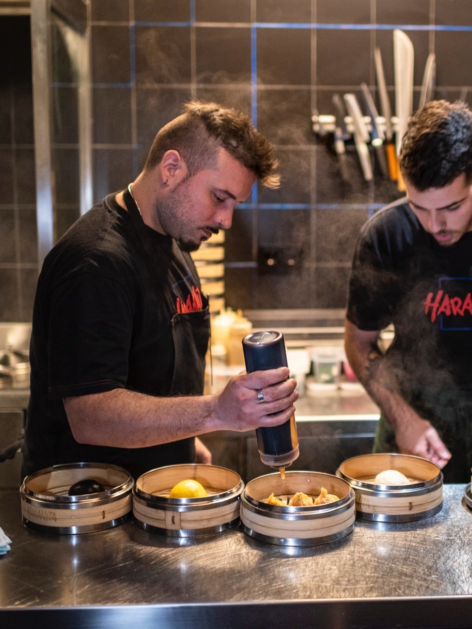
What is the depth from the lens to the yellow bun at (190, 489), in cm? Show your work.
Opposite edges: (169, 494), (207, 493)
Real span across the view ~ 7.9 cm
Apparent span = sqrt((207 - 169)**2 + (494 - 493)**2) = 38 px
Focal length ~ 770 px
Depth = focal length * real span / apparent span = 770 * 7.9 / 38 = 160.1 cm
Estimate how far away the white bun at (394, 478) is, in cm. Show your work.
Opposite edges: (374, 479), (410, 481)
Real span across the view ~ 8.2 cm
Apparent span = sqrt((410 - 374)**2 + (481 - 479)**2) = 36 px
Depth = focal length * real span / apparent span = 770 * 8.2 / 36 = 175.4 cm
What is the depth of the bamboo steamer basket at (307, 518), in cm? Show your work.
Opposite edges: (240, 509), (355, 509)
Real span across the view ~ 22.6 cm
Apparent span = 355 - 240 = 115 px
Depth = focal length * real span / apparent span = 770 * 22.6 / 115 = 151.3 cm
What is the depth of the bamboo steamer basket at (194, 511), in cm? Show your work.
Opposite edges: (132, 500), (240, 500)
Real span across the view ~ 21.8 cm
Apparent span = 240 - 132 = 108 px
Depth = focal length * real span / apparent span = 770 * 21.8 / 108 = 155.4 cm
